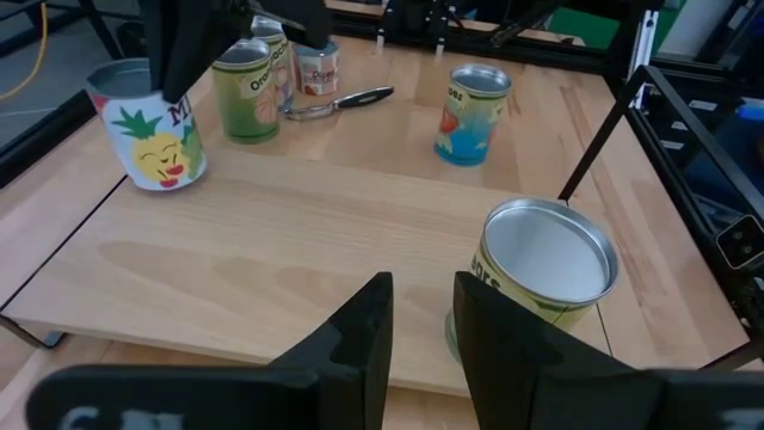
- My fingers vs the pineapple label at (x=149, y=137): how far apart, left to right? In cm, please. Leave out the unit. Use signs: + is left.
= 19
- Quick check: fingertips to the pineapple label at (x=149, y=137), along the approach axis, how far? In cm, please. Leave out the unit.
= 20
- tell me up or down in the wrist image to point at the pineapple label at (x=149, y=137)
= up
